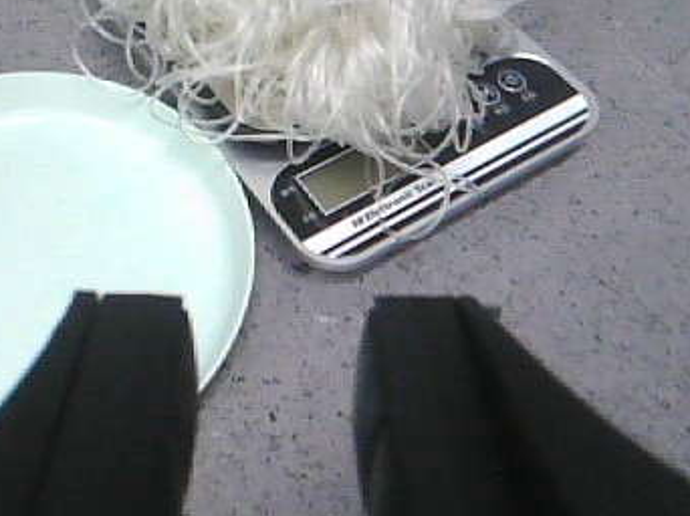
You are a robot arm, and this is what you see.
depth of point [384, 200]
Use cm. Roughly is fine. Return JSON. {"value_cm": 38}
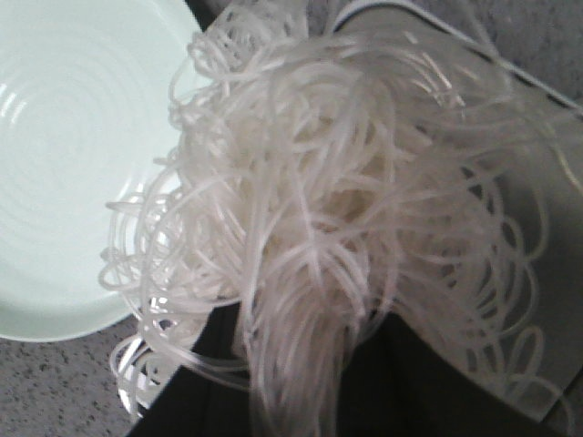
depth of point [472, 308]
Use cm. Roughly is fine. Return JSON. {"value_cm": 18}
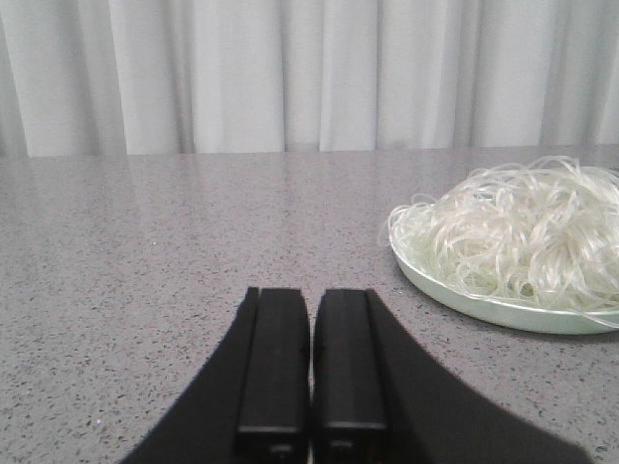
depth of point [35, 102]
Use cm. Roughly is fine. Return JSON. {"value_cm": 68}
